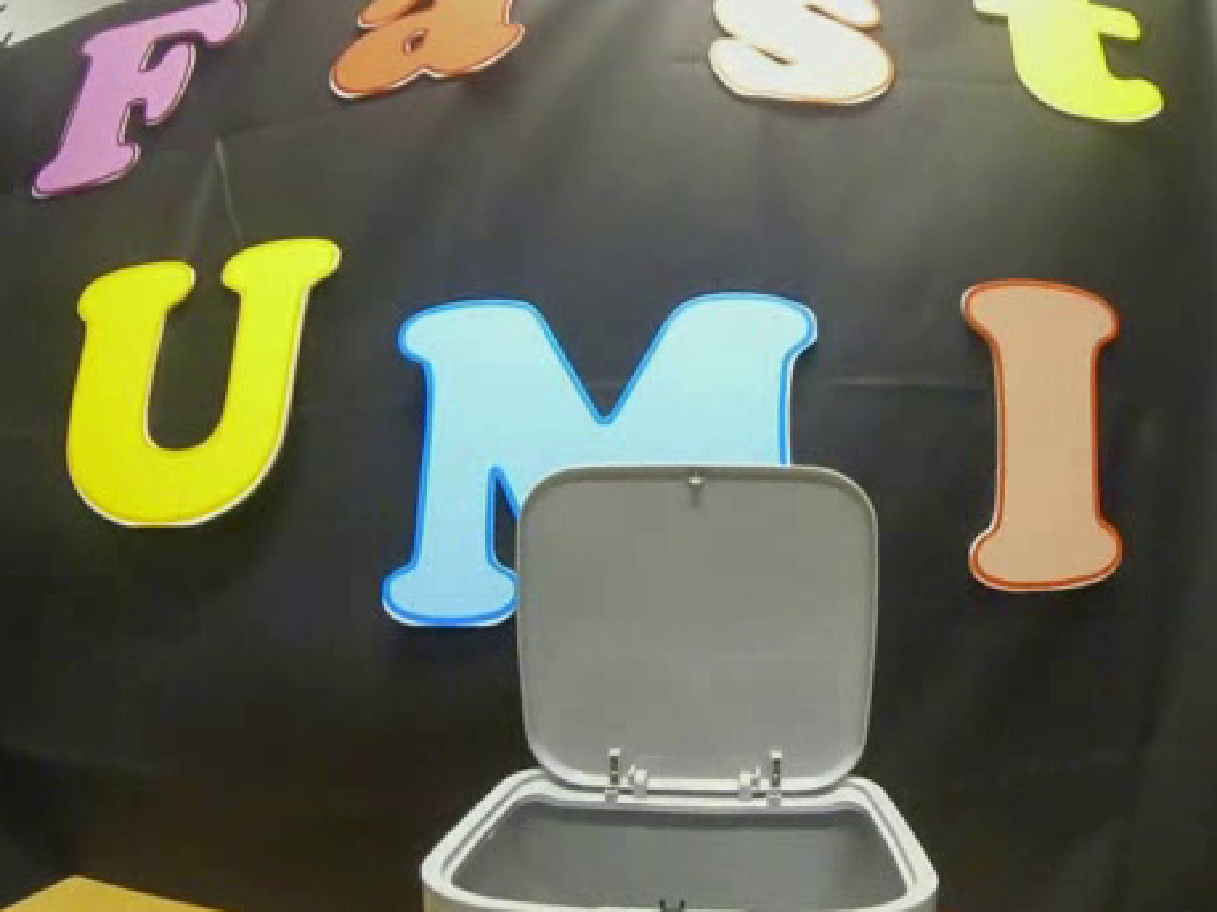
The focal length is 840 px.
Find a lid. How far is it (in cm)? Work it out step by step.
Location: (693, 642)
Opposite edges: (518, 628), (873, 628)
Size in the image = 873 - 518 = 355 px
Actual size ≈ 18.8 cm
Depth = focal length × actual size / size in the image = 840 × 18.8 / 355 = 44.5 cm
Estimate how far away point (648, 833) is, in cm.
44.6
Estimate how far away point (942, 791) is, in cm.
69.6
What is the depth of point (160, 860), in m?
0.684
